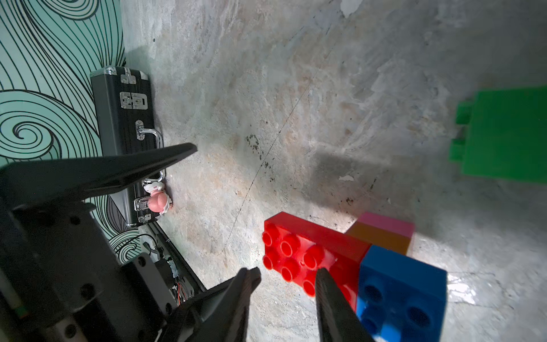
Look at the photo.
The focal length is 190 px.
distance left right from fingers to the blue brick, in mm?
right 50 mm
